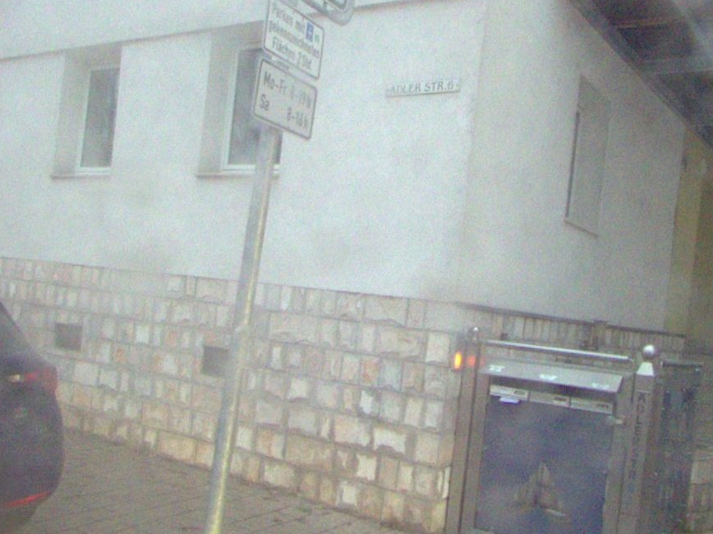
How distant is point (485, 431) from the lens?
5288mm

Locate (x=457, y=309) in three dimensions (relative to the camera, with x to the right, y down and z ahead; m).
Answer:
(0.65, 0.27, 5.26)

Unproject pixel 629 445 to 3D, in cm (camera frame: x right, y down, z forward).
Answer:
(160, 101, 475)

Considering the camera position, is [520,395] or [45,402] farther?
[520,395]

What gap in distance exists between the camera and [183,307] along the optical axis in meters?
6.65

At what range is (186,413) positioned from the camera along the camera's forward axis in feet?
21.3

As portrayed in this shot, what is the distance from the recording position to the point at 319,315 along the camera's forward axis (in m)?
5.85

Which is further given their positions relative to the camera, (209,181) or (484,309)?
(209,181)

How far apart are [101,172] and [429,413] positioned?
13.8 ft

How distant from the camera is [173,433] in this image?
6.57m

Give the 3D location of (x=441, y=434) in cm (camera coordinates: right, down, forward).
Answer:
(55, 104, 521)

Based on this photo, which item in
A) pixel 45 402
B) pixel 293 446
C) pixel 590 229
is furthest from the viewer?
pixel 590 229

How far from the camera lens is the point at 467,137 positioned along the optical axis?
17.4 feet

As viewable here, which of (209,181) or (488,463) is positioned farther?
(209,181)

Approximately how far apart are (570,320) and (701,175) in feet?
14.6

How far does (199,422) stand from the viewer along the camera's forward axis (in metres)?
6.44

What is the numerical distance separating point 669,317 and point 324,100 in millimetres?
7246

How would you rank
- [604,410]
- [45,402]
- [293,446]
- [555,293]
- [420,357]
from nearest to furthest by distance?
[45,402]
[604,410]
[420,357]
[293,446]
[555,293]

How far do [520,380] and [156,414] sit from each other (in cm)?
302

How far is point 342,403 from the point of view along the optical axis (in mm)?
5651

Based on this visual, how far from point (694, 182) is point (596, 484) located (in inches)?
242

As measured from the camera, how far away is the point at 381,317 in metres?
5.58

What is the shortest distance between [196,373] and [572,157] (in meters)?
3.46
